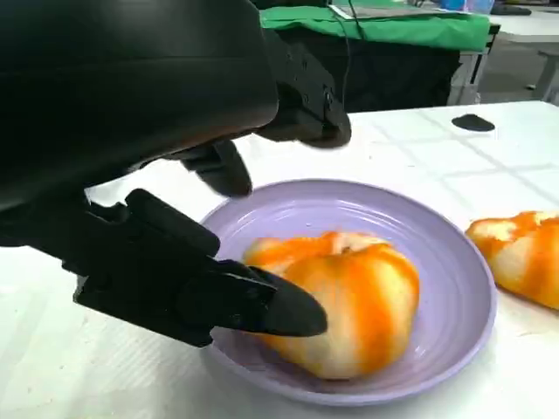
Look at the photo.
**Please compute the straight-line distance between the bread at <350, 297> and point <409, 89>. In cm, please. Leave out the unit.**
75.2

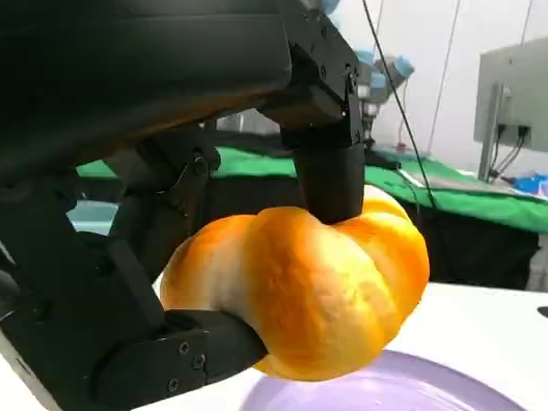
**Please compute the straight-line distance between point <429, 63> and the green-covered bench at <499, 201>. In cm, please. Leave out the unit.**
124.5

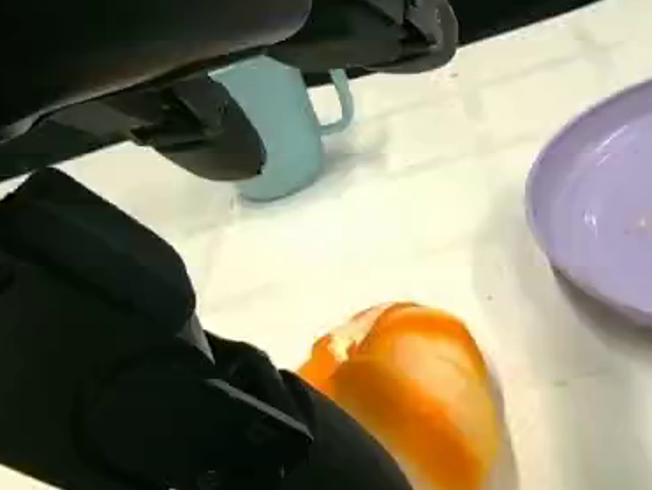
**Please compute the straight-line distance between point <453, 383> and point <430, 207>. In cm, please. Leave out the unit.**
17.6

